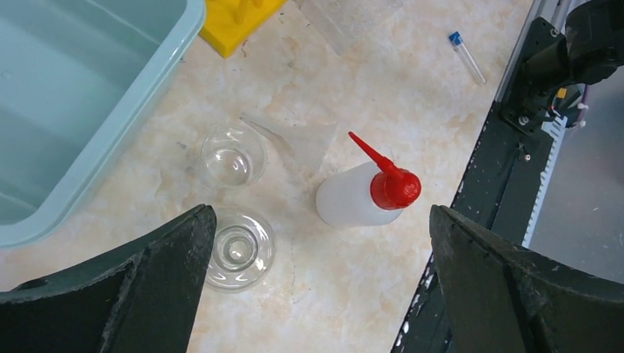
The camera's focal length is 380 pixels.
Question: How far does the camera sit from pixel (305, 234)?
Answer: 41.3 centimetres.

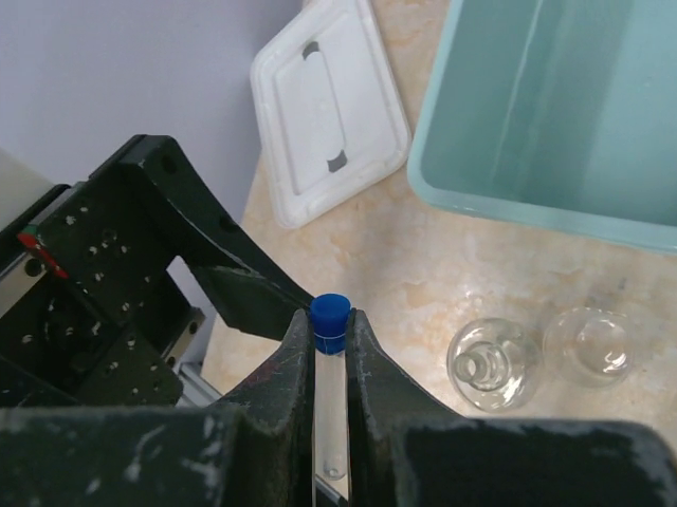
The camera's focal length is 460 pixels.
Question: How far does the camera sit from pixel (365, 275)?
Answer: 52.6 centimetres.

